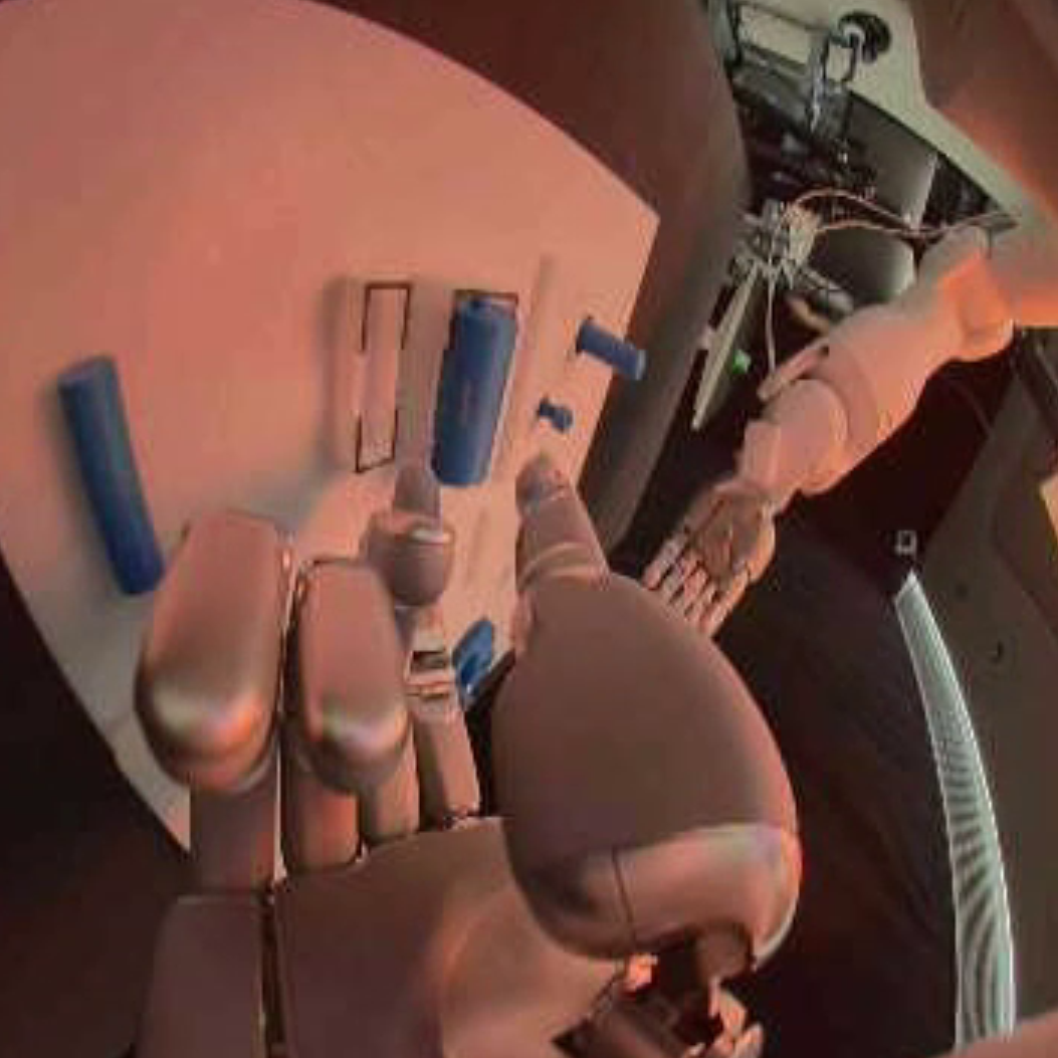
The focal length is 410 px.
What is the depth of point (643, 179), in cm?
21.8
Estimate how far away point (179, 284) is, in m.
0.076
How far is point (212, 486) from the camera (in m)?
0.111
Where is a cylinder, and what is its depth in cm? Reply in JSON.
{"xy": [471, 384], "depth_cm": 14.9}
